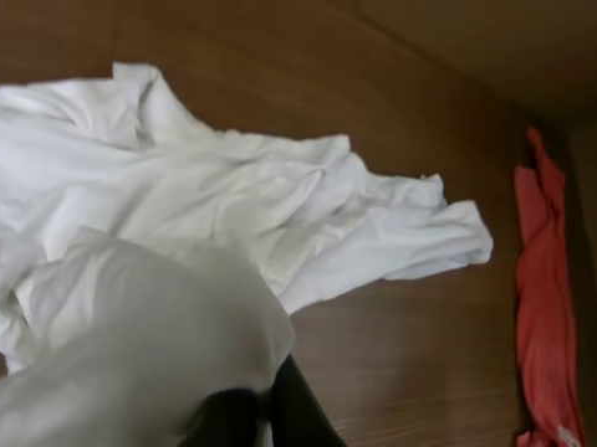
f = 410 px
1. farther from camera: point (355,410) or point (501,390)?
point (501,390)
2. How far is point (473,340) from me, looking through this camera?
0.565 m
3. Guess how far point (457,231) is from the lens.
0.450 m
4. Need depth of point (480,270) from the camera.
0.614 m
5. Point (312,410) and point (126,78): which one is nearer to the camera?
point (312,410)
